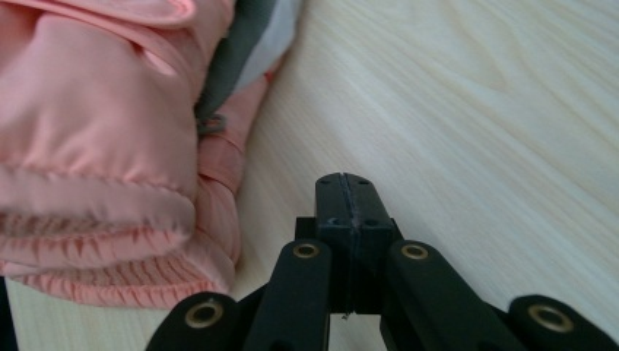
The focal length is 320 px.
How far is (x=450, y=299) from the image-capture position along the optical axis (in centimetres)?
5.4

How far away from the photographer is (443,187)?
13.1cm

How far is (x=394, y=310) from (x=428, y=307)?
0.63 inches

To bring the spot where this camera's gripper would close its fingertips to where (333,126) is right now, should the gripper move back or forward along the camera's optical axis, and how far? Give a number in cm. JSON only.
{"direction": "forward", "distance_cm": 3.7}

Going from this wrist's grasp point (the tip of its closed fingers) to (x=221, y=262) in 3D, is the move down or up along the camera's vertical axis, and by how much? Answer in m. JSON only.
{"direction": "down", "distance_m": 0.019}

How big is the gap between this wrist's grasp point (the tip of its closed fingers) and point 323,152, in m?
0.037

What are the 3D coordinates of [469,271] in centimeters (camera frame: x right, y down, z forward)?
(6.0, 3.6, 11.8)

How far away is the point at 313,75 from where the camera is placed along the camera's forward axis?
0.161m

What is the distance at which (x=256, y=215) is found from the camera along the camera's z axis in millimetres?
140

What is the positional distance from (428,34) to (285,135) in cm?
8.9

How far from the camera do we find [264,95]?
16.2 centimetres

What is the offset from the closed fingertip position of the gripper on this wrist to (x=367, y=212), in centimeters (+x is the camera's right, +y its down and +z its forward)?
(0.6, 0.3, -3.3)

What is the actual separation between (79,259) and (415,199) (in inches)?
4.52

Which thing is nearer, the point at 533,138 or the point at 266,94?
the point at 533,138

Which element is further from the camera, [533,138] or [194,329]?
[533,138]

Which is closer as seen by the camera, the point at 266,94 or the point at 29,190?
the point at 29,190

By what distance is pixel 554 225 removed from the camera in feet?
0.390

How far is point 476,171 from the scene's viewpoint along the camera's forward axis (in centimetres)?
13.1

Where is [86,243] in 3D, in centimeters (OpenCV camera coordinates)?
(-5.6, 1.7, 7.9)

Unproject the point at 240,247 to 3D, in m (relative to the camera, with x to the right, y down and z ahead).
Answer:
(-0.029, 0.031, 0.133)

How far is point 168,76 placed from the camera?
9.2cm

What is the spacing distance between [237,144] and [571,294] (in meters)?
0.141

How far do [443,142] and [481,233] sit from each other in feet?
0.133

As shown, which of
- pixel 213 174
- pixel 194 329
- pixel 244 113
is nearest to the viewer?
pixel 194 329

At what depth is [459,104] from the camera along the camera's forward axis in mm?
143

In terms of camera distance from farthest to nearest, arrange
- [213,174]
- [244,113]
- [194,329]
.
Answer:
[244,113], [213,174], [194,329]
